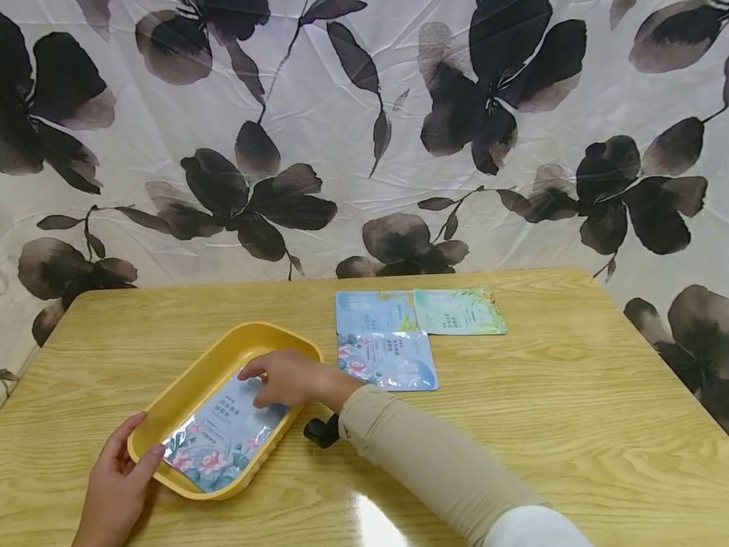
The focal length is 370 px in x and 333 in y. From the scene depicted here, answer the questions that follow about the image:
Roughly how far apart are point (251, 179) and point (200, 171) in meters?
0.074

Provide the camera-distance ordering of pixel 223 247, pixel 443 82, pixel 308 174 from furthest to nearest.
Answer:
pixel 223 247, pixel 308 174, pixel 443 82

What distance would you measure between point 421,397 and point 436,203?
0.348 meters

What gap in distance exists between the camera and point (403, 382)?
1.827ft

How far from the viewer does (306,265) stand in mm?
701

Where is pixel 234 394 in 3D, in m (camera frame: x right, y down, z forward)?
(-0.185, 0.190, 0.516)

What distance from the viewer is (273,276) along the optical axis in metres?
0.712

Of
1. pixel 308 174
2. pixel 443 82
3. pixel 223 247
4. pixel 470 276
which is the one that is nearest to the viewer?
pixel 443 82

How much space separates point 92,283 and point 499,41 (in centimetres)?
79.7

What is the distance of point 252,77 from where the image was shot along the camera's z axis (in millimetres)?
464

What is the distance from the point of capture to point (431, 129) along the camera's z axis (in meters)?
0.543

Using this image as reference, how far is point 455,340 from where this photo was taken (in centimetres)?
62.0

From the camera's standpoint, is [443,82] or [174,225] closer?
[443,82]

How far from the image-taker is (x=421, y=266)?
0.728 metres

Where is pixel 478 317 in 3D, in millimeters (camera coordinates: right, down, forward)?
(199, 85, 656)

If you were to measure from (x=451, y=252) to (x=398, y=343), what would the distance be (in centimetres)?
23.0

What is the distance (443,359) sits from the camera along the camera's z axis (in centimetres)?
59.5

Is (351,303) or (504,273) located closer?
(351,303)

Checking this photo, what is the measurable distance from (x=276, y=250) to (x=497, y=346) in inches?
16.56

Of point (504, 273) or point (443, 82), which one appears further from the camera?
point (504, 273)

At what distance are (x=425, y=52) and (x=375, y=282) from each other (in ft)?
1.375

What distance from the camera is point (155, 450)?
1.328 ft

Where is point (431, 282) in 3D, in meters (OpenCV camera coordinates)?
(0.130, 0.019, 0.731)
